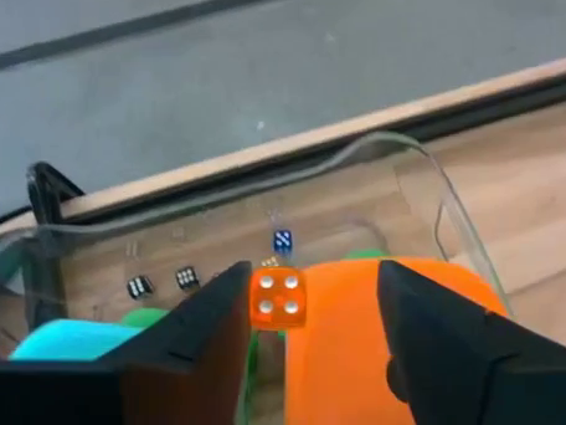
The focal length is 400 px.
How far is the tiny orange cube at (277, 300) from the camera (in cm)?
9.8
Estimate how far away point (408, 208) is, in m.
0.32
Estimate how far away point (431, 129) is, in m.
0.34
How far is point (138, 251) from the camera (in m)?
0.32
